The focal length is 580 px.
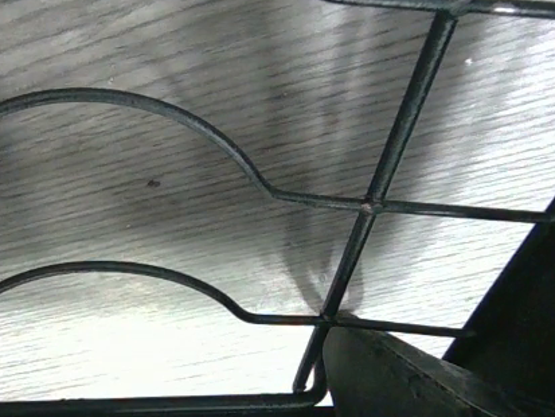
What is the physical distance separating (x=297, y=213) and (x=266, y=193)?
0.46 inches

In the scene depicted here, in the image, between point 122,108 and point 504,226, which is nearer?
point 122,108

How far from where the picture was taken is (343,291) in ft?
0.53

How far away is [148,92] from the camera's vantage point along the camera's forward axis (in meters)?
0.11

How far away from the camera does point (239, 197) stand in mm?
134

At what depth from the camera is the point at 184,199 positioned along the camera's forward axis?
0.13 metres

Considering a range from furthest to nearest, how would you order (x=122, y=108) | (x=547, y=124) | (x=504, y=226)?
(x=504, y=226)
(x=547, y=124)
(x=122, y=108)

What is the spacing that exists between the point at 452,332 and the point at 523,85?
8.4cm

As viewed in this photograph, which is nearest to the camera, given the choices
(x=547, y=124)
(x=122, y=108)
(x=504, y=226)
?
(x=122, y=108)

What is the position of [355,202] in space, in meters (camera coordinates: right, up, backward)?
(0.017, 0.001, -0.139)

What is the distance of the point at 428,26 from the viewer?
11.2 cm

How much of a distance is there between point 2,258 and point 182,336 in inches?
2.35

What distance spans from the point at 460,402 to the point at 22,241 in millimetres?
99

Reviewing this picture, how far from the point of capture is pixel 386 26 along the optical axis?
0.364 ft

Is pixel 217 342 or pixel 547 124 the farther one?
pixel 217 342

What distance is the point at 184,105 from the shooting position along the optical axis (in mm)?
114

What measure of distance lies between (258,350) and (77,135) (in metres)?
0.10

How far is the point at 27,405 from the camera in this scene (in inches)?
5.31

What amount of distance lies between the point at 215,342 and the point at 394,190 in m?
0.07

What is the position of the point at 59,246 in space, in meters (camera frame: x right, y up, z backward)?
(-0.053, -0.009, -0.134)

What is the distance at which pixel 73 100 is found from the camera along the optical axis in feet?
0.35

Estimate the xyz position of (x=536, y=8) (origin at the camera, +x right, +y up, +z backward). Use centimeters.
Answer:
(4.3, 3.4, -11.1)

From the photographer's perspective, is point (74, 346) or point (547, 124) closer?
point (547, 124)
